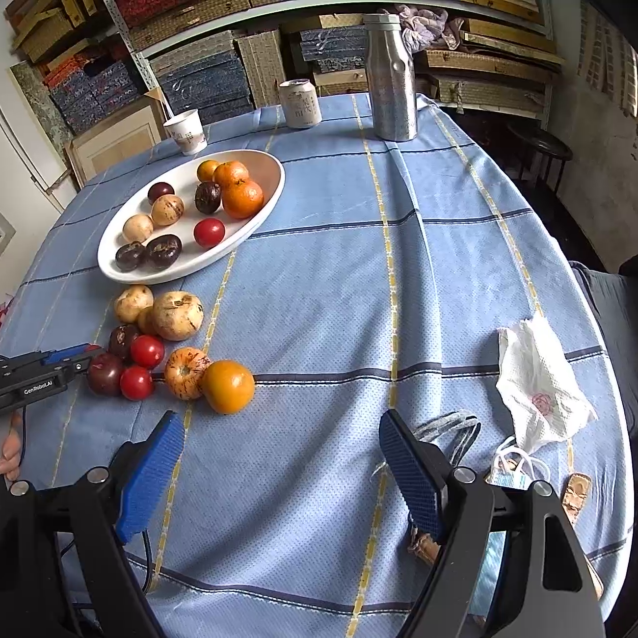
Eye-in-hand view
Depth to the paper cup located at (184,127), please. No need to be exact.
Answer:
The paper cup located at (184,127) appears at a camera distance of 45 cm.
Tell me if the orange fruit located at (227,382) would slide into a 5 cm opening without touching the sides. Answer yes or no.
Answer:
Yes.
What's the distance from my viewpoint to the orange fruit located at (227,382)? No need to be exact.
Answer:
The camera sees the orange fruit located at (227,382) at a depth of 20 cm.
